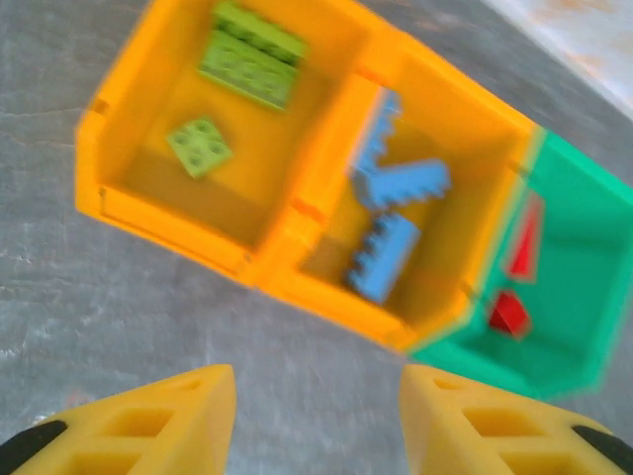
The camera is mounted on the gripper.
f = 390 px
- Does the lime green lego near (199, 145) surpass 50 mm in width? Return a boolean.
- False
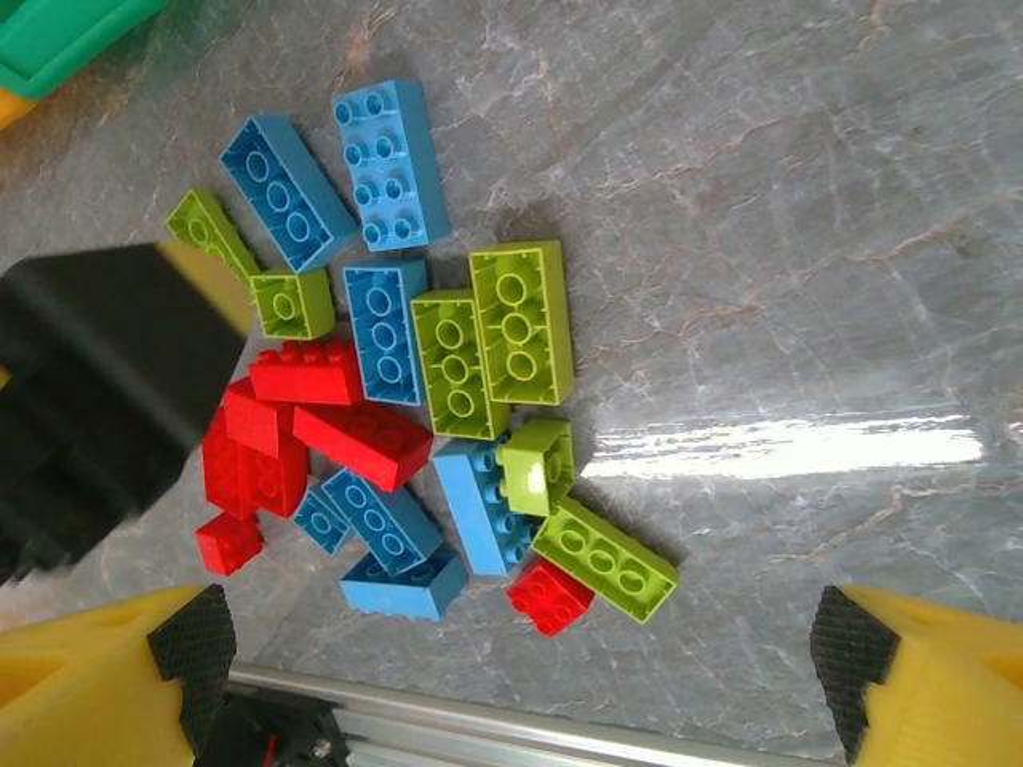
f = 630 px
- Does the blue brick near (381, 119) surpass 60 mm in width? Return a boolean.
- False
